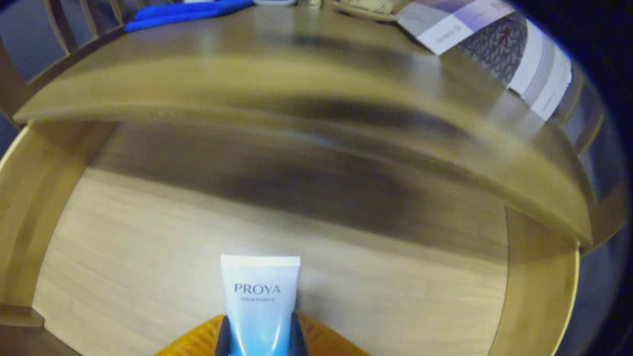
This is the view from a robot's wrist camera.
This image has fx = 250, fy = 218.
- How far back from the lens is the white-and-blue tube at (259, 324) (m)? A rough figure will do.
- Approx. 0.11m.
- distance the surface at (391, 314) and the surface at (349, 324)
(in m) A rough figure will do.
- Approx. 0.04m.
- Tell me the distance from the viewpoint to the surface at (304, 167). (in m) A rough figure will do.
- Approx. 0.22m.
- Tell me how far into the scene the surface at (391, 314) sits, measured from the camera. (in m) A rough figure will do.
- Approx. 0.16m.
